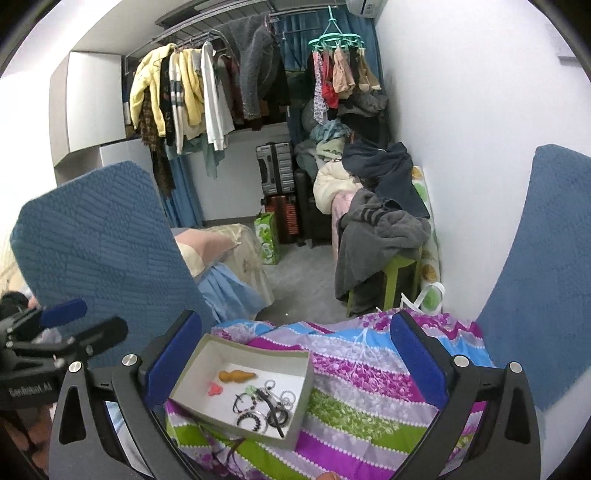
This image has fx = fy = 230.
Which is farther from the spot the photo was taken from, the spot at [298, 176] or the box at [192, 369]? Answer: The spot at [298, 176]
Which is farther from the spot the photo was taken from, the spot at [411, 115] or the spot at [170, 418]? Answer: The spot at [411, 115]
Which is farther from the spot the photo was taken from, the spot at [380, 214] or the spot at [228, 155]? Answer: The spot at [228, 155]
Which is farther from the spot the photo was taken from, the spot at [285, 87] or the spot at [259, 143]? Answer: The spot at [259, 143]
